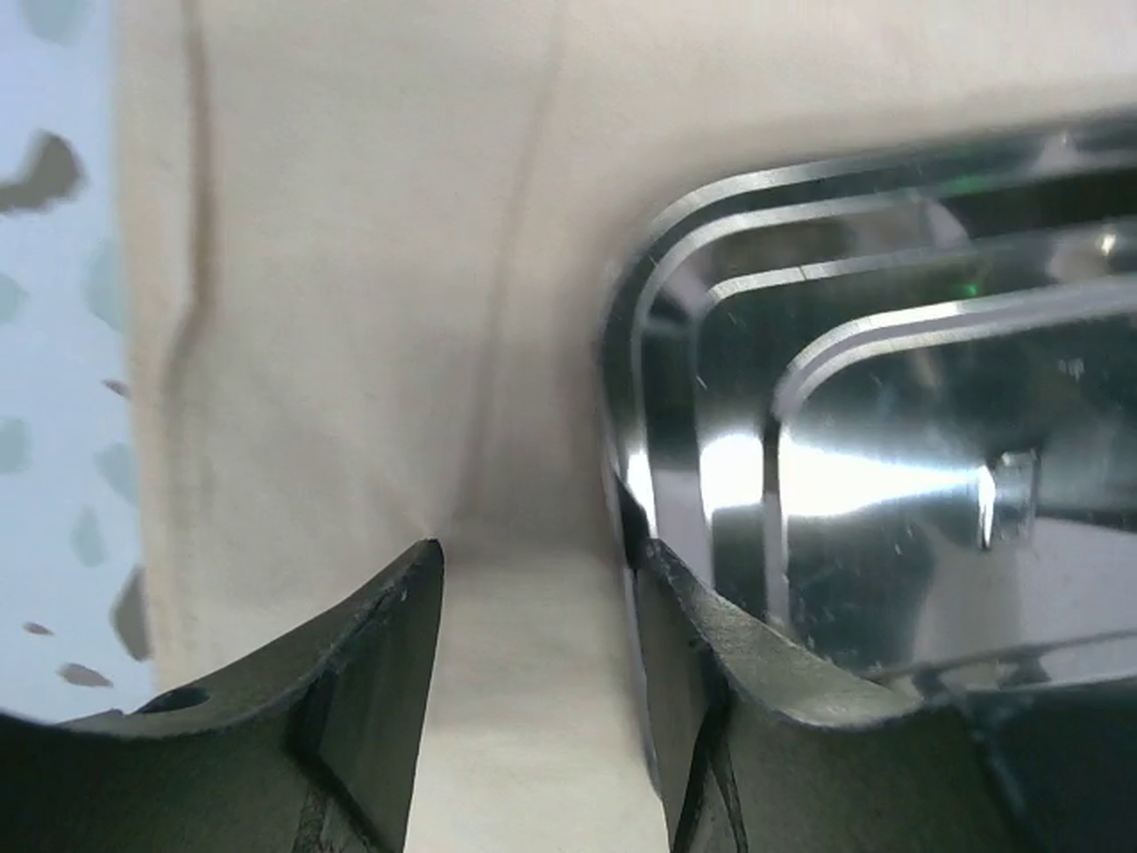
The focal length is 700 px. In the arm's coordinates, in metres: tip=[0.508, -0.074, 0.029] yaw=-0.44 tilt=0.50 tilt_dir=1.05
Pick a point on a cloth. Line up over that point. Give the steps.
Cloth: at (381, 231)
Where the gripper would land: (541, 529)
Offset right in the image: about -0.030 m
Offset up in the image: about 0.064 m
Image right, in the arm's axes = (cos(yaw), sin(yaw)) = (cos(-0.44), sin(-0.44)) = (0.905, -0.426)
Image up, in the arm's axes = (-sin(yaw), cos(yaw)) = (0.426, 0.905)
Move = offset right * image right + offset up * image up = -0.030 * (0.905, -0.426) + 0.064 * (0.426, 0.905) = (0.000, 0.071) m
Target = tip + move = (0.508, -0.074) + (0.000, 0.071) = (0.508, -0.003) m
Length of the move = sqrt(0.000^2 + 0.071^2) = 0.071 m
Lined up before moving (within 0.02 m)? 0.071 >= 0.02, so no
